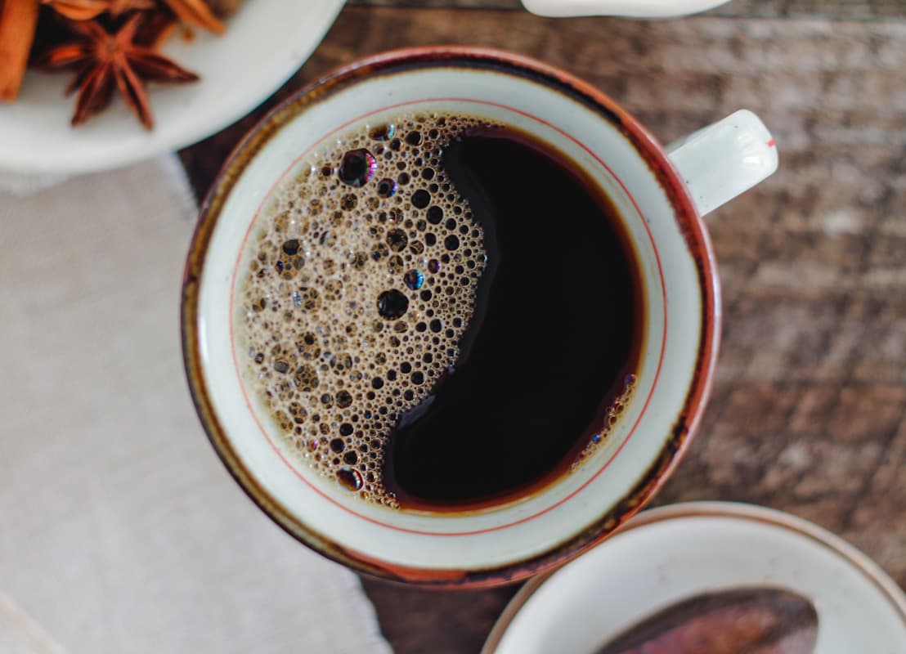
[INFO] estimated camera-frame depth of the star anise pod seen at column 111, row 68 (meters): 0.191
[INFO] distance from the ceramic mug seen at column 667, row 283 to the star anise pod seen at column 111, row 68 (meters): 0.109
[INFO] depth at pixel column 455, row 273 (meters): 0.196
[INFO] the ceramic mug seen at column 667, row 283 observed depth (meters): 0.174
